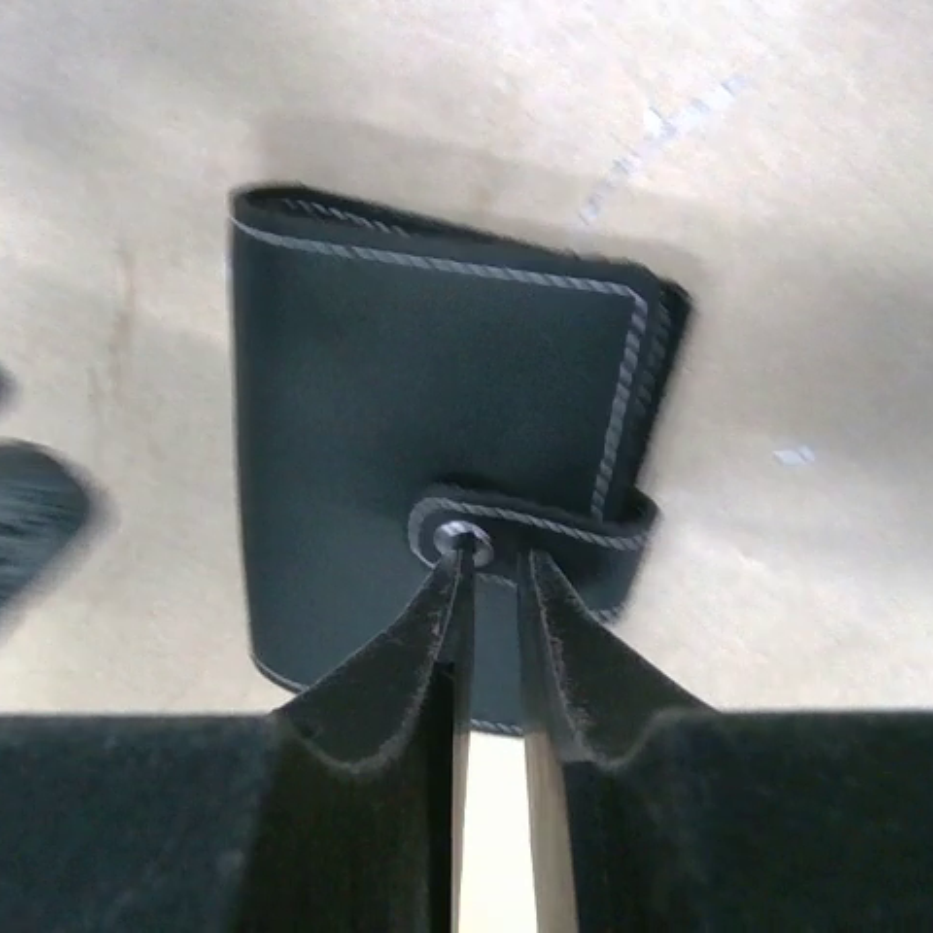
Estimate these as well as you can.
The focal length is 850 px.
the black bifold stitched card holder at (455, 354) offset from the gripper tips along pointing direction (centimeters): 2
